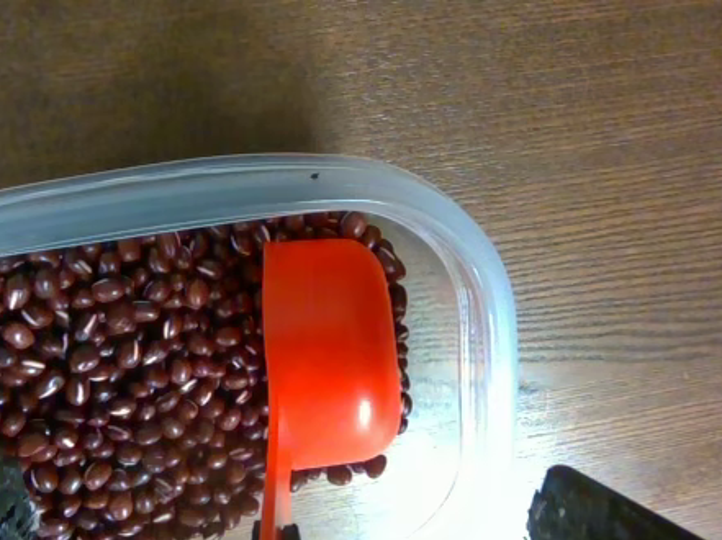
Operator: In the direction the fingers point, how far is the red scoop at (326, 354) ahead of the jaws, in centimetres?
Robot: About 3.4 cm, forward only.
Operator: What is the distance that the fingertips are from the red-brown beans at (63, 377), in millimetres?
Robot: 65 mm in a straight line.
